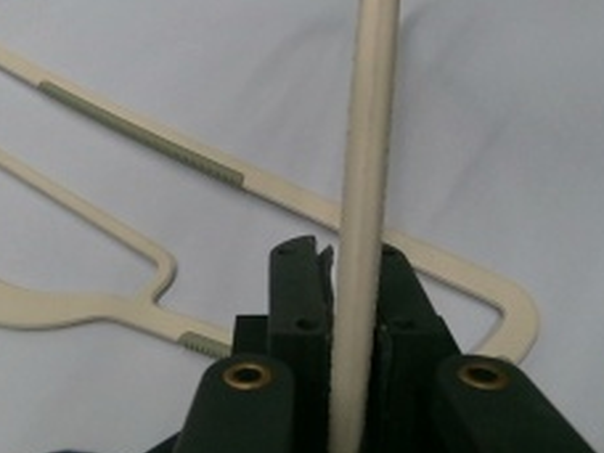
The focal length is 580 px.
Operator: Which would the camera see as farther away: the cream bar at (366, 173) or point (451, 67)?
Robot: Point (451, 67) sits farther back.
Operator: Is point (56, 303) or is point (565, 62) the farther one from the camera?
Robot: The farther one is point (565, 62).
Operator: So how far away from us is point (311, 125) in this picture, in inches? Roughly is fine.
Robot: Maybe 11 inches.
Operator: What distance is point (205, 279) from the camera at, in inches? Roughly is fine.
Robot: It's 9 inches away.
